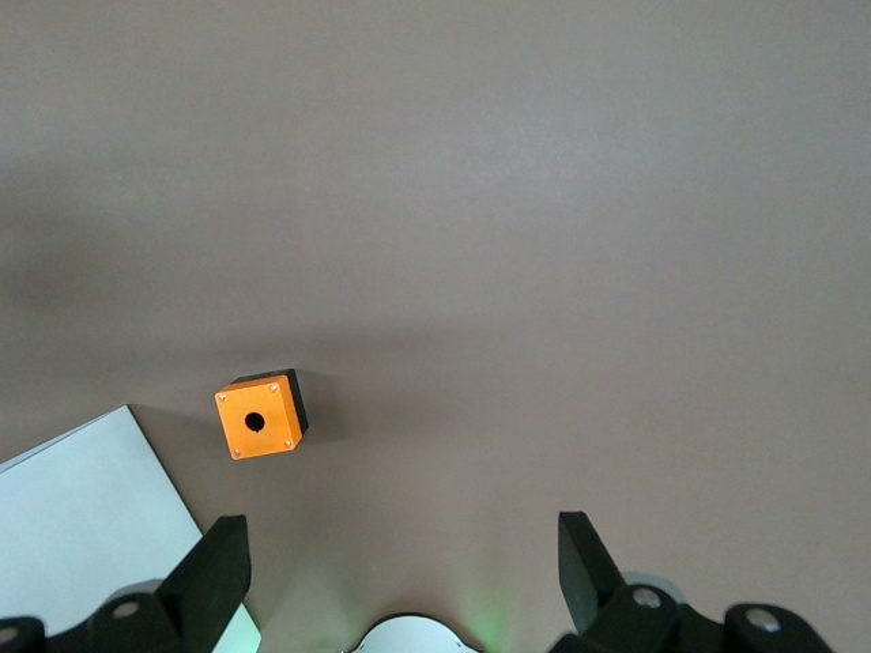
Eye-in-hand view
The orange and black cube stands 6 cm high.
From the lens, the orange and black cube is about 57 cm away.
